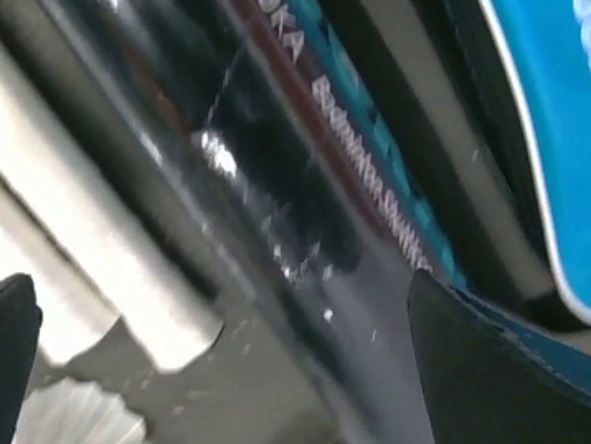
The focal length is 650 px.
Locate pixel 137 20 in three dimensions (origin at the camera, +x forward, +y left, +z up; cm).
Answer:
(15.9, 4.0, 5.1)

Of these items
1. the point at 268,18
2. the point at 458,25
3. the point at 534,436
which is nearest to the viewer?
the point at 534,436

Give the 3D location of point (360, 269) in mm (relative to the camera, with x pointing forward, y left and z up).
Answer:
(192, -19, -14)

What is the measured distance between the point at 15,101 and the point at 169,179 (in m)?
0.055

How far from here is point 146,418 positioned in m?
0.268

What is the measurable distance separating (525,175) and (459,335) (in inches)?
5.24

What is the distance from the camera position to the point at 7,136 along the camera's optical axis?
195mm

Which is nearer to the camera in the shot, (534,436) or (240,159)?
(534,436)

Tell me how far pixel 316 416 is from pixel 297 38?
0.176m

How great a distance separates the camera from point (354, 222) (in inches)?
7.32

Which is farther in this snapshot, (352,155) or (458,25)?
(458,25)

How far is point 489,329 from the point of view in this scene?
0.114m

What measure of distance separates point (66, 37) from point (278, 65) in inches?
2.34

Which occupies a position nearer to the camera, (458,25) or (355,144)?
(355,144)

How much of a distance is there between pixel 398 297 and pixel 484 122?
3.24 inches

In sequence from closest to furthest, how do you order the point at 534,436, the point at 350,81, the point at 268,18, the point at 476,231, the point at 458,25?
the point at 534,436, the point at 268,18, the point at 350,81, the point at 458,25, the point at 476,231

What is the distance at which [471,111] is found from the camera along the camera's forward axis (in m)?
0.242

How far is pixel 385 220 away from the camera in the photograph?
0.189 metres

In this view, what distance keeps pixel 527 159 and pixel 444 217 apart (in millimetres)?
41

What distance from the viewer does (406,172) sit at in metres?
0.200

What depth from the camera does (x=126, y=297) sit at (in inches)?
8.73

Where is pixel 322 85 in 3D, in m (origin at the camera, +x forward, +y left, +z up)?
(0.173, -0.007, 0.037)

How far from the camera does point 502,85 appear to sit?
0.728 ft
